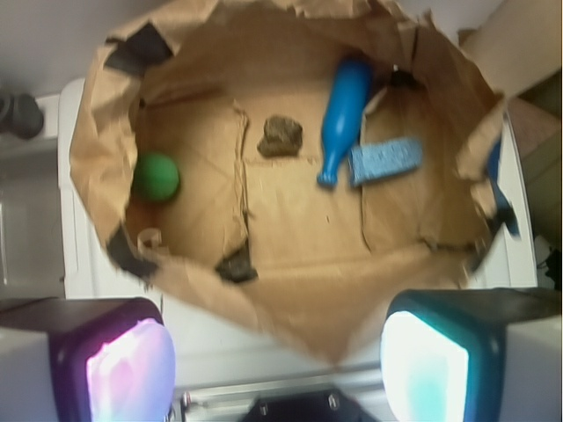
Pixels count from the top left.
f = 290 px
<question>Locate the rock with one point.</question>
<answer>(281, 136)</answer>
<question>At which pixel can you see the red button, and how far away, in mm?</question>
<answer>Red button not visible</answer>
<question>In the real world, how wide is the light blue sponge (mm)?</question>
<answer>28 mm</answer>
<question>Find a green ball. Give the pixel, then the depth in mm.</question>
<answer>(157, 177), 234 mm</answer>
